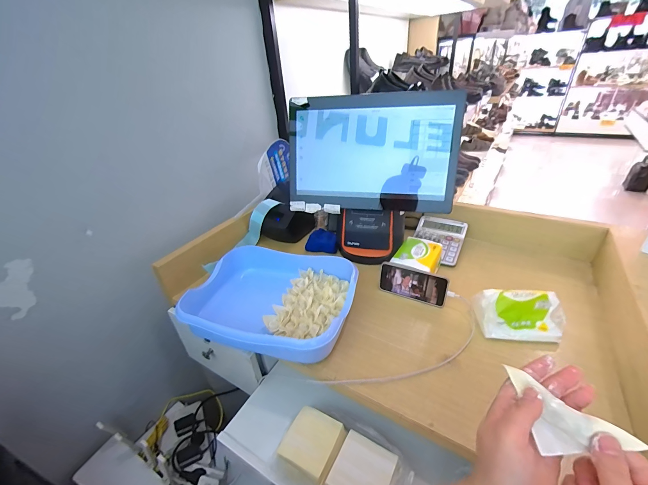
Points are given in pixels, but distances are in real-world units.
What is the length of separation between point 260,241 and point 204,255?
18.1 centimetres

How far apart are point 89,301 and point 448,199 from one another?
2.972 feet

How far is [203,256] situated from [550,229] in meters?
0.897

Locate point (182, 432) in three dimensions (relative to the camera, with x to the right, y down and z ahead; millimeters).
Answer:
(-403, 542, 825)

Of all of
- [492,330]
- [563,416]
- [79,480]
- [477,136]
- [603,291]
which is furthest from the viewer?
[477,136]

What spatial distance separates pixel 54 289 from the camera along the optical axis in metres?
0.658

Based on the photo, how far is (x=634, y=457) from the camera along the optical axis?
244mm

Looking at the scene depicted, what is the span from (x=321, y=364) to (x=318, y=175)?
1.455 ft

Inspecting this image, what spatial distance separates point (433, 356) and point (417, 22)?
70.45 inches

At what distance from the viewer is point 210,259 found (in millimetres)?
789

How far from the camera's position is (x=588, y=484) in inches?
9.86

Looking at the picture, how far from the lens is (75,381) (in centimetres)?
76.4

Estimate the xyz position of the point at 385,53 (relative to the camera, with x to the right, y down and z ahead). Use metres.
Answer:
(0.312, -0.961, 1.470)

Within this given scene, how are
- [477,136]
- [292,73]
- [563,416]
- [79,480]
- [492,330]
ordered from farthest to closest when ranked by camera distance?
[477,136], [292,73], [79,480], [492,330], [563,416]

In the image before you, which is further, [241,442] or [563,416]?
[241,442]

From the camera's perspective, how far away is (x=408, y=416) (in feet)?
1.476

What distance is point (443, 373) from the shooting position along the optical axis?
50.4 centimetres

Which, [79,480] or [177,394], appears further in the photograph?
[177,394]

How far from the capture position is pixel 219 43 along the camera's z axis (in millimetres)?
711

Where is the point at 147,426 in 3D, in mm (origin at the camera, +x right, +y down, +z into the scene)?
(-537, 560, 882)

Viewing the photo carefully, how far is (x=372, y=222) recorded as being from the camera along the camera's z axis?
0.737 metres

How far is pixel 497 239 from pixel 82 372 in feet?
3.855

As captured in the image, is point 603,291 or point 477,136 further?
point 477,136
